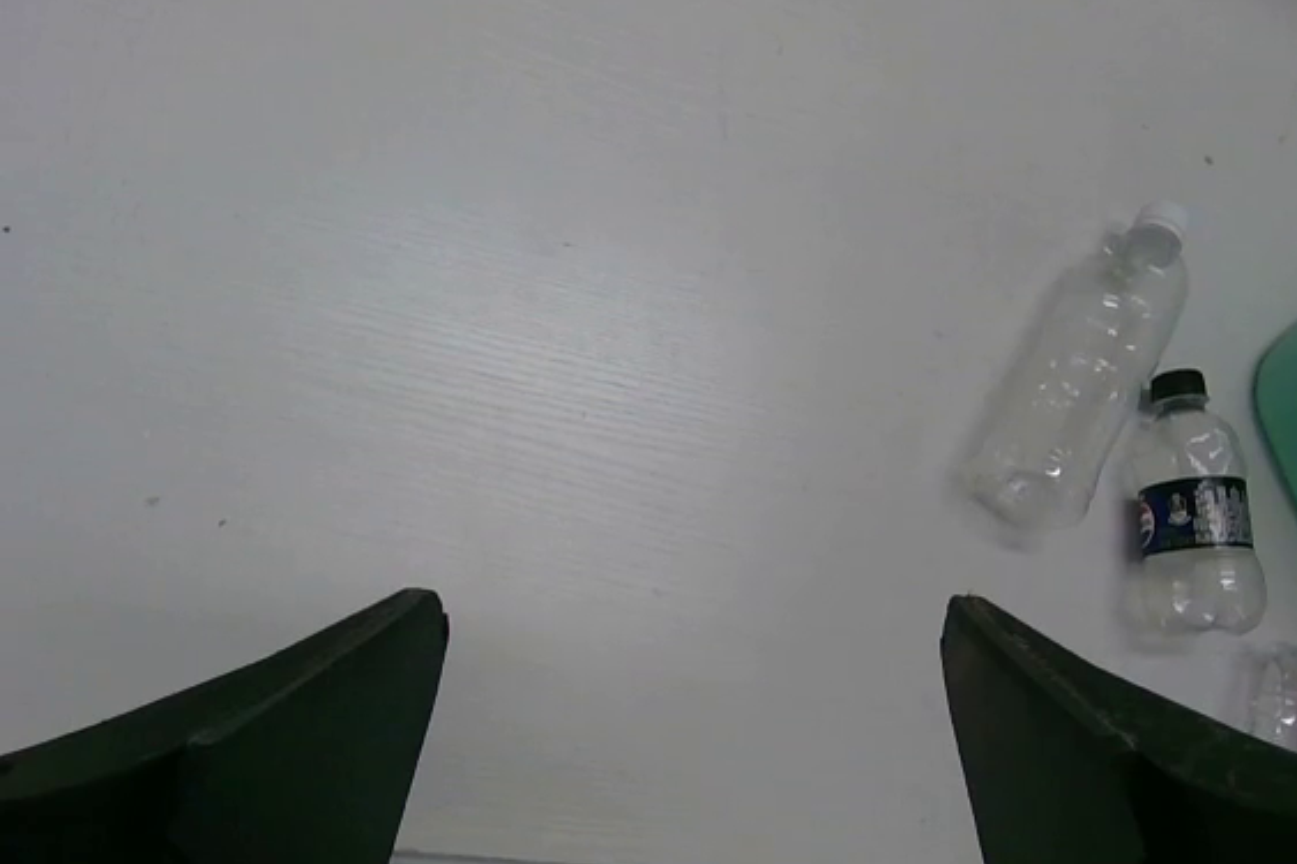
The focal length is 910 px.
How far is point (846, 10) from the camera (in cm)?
50.8
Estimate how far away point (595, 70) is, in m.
0.456
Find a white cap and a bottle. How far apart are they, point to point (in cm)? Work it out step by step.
White cap: pixel (1164, 215), depth ≈ 52.2 cm
Bottle: pixel (1067, 404), depth ≈ 48.0 cm
Offset across the image ≈ 13.6 cm
Depth offset = 52.2 − 48.0 = 4.2 cm
Distance = √(offset across the image² + depth offset²) = √(13.6² + 4.2²) = 14.2 cm
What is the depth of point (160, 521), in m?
0.378
